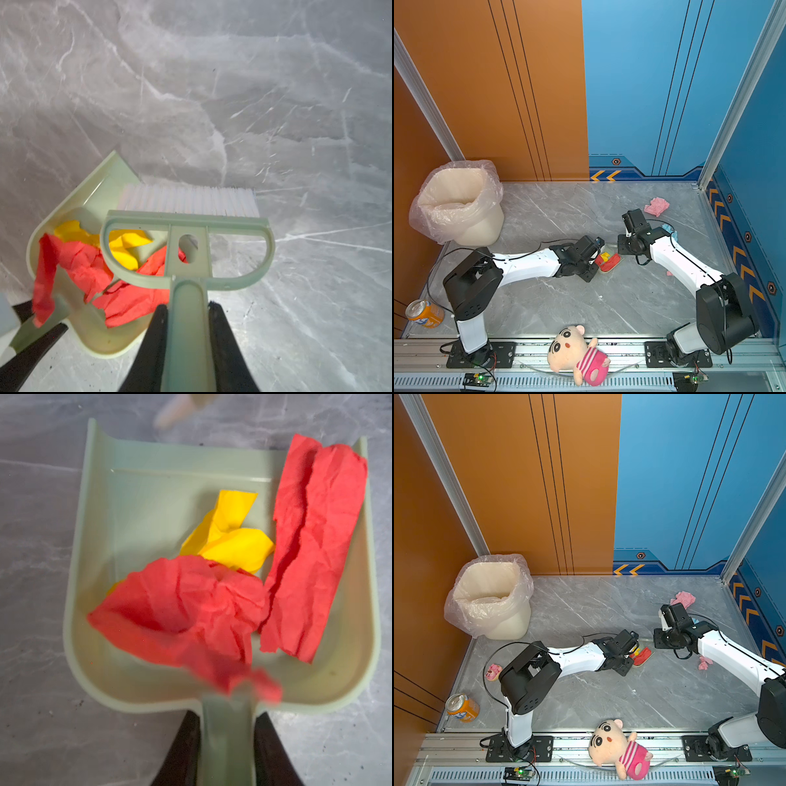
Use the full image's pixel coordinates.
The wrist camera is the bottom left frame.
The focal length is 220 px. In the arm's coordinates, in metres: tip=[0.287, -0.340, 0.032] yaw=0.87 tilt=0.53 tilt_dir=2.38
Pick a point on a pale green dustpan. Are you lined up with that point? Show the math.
Pale green dustpan: pixel (141, 530)
Where the gripper would land: (224, 712)
Gap right in the picture ≈ -0.041 m
Gap up in the picture ≈ 0.078 m
Picture right, in the arm's axes = (cos(yaw), sin(yaw)) = (cos(0.87), sin(0.87)) = (0.645, 0.764)
Picture up, in the arm's axes = (-sin(yaw), cos(yaw)) = (-0.764, 0.645)
Move = gap right × picture right + gap up × picture up = -0.041 × (0.645, 0.764) + 0.078 × (-0.764, 0.645) = (-0.086, 0.019) m
Goal = tip + move = (0.287, -0.340) + (-0.086, 0.019) = (0.201, -0.321) m
Distance to move = √((-0.086)² + 0.019²) = 0.088 m
Lined up (within 0.02 m)? 0.088 ≥ 0.02, so no
